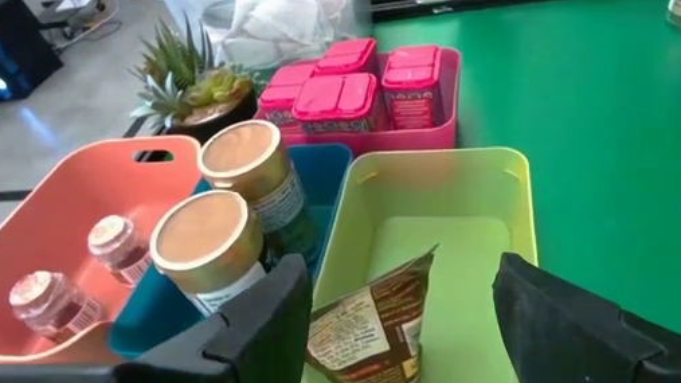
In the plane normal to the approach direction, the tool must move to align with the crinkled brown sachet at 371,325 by 0.005 metres to the left and 0.090 metres down.
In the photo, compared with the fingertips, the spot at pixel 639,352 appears lower.
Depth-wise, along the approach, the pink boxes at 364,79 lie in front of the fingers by 0.286 metres.
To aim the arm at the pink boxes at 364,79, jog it 0.009 metres to the left and 0.027 metres up.
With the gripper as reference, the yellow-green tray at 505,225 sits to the right.
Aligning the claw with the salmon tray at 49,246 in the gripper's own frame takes 0.288 metres to the left and 0.112 metres down.
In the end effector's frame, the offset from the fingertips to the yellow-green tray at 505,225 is 0.108 metres to the right, 0.084 metres down and 0.235 metres forward.
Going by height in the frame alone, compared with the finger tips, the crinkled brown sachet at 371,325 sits lower.
